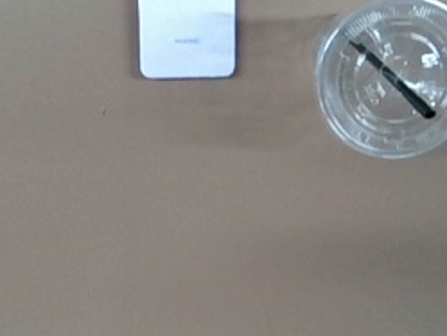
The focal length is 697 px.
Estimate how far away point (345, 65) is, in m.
0.422
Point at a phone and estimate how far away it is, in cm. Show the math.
Location: (187, 22)
Opposite edges: (138, 22), (235, 22)
Apparent span = 235 - 138 = 97 px
True span ≈ 7.5 cm
Depth = focal length × true span / apparent span = 697 × 7.5 / 97 = 53.9 cm
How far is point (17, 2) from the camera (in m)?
0.544
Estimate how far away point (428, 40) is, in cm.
41.8
